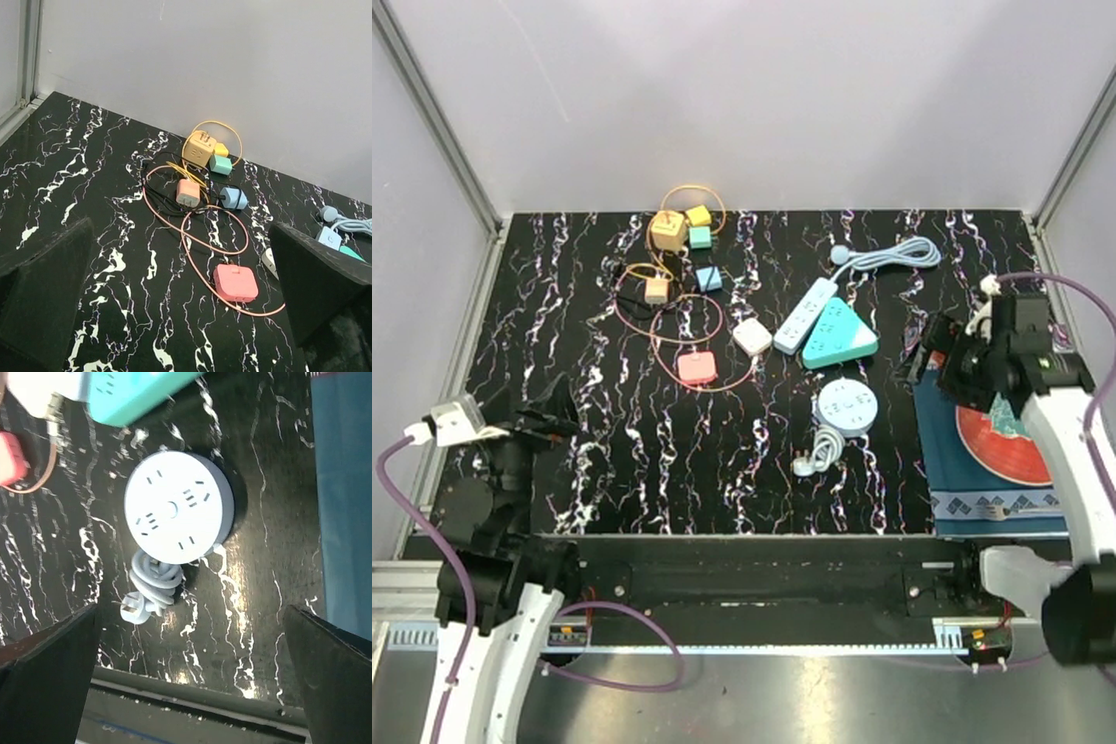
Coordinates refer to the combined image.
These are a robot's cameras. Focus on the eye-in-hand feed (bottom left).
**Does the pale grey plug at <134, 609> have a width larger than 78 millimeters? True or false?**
False.

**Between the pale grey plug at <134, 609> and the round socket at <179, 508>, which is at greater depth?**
The pale grey plug.

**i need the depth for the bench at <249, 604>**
Roughly 31.0 centimeters.

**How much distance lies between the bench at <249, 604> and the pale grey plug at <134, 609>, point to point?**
Roughly 12.3 centimeters.

